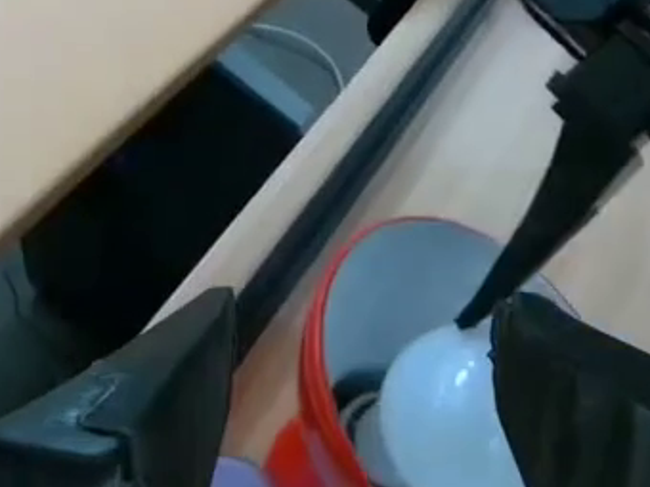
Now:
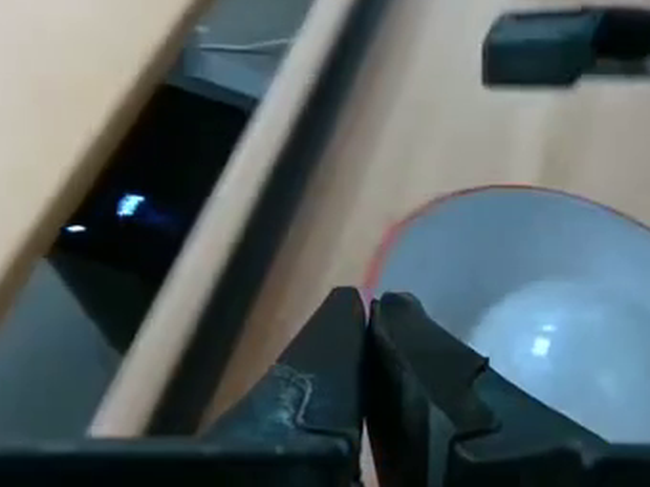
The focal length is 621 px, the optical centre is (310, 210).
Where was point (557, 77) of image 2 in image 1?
moved
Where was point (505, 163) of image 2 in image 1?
hidden
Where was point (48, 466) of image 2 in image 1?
on the gripper
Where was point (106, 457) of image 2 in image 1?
on the gripper
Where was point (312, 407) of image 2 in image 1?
on the gripper
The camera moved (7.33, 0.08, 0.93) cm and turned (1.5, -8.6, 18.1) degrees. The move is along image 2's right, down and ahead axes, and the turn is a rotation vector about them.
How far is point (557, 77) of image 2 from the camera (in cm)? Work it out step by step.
In image 1: it moved, so can't triangulate
Depth by eye ≈ 16.0 cm
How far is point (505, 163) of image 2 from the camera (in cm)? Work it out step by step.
In image 1: hidden, so can't triangulate
Depth by eye ≈ 34.2 cm
